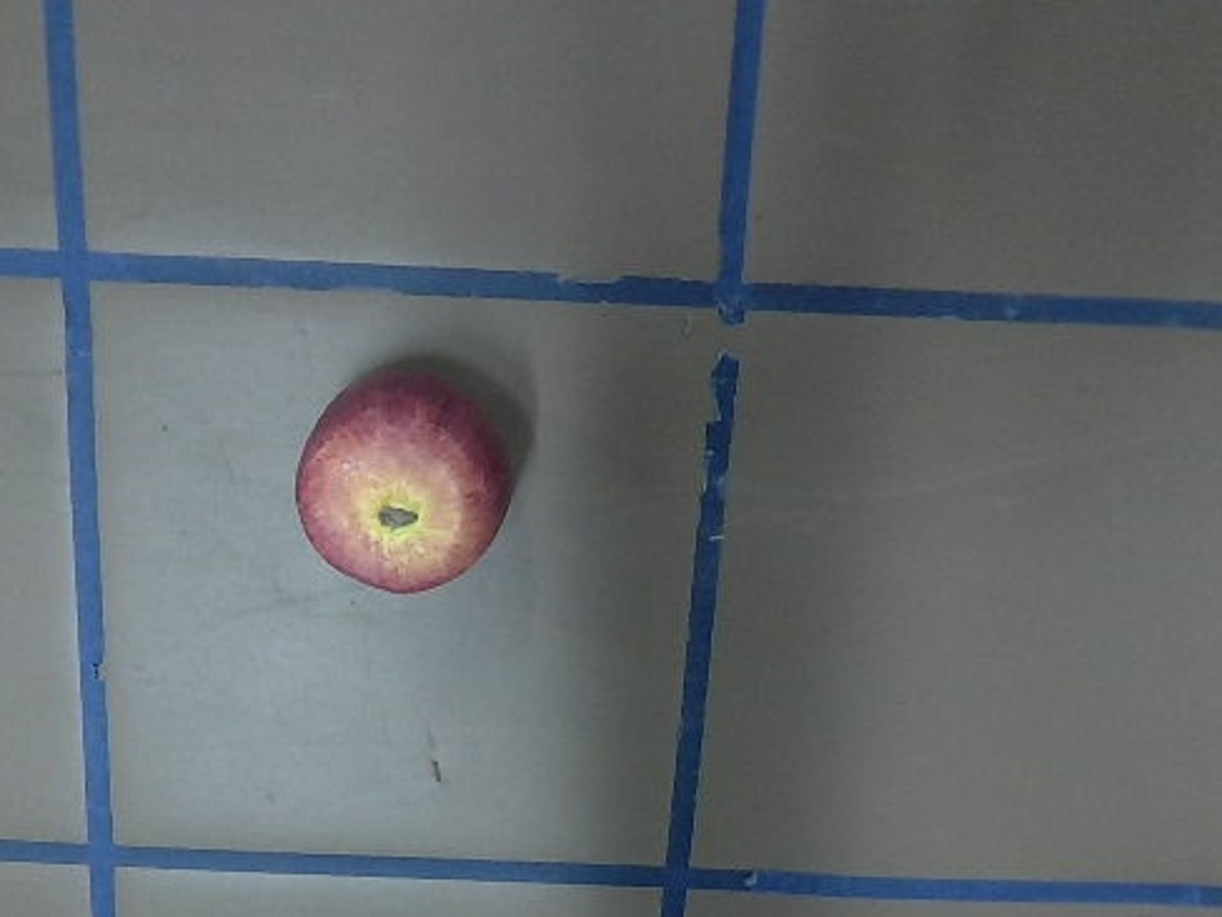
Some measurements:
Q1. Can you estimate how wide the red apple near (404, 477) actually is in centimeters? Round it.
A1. 7

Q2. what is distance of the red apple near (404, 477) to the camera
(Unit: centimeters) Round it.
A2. 38

